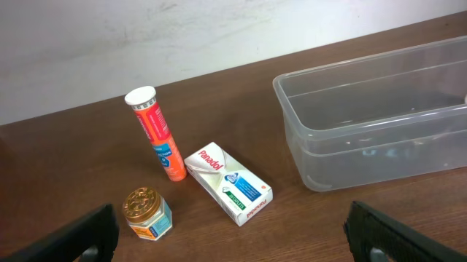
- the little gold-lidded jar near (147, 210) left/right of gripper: left
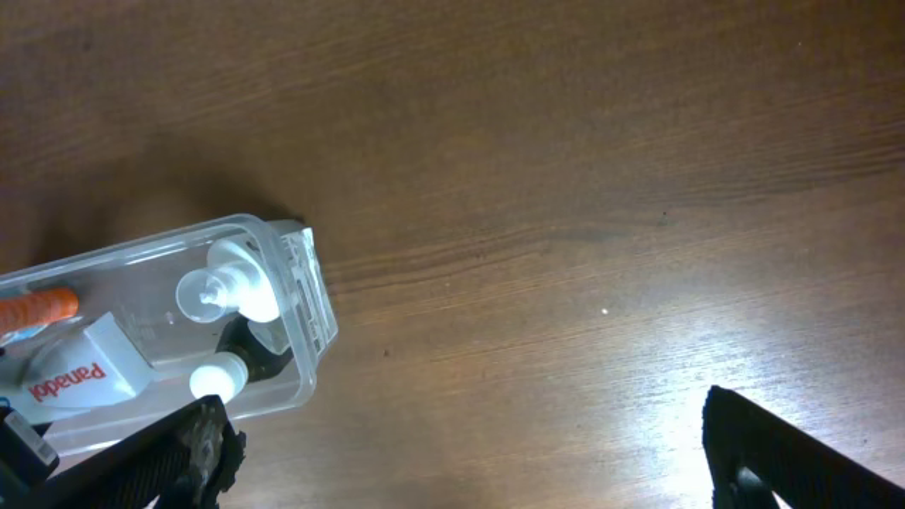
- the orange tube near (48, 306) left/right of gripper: left
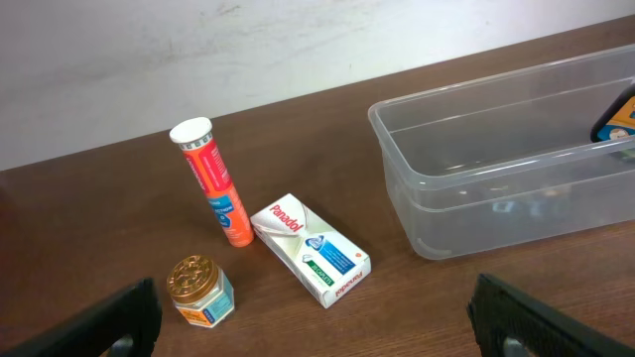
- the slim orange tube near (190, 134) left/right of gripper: left
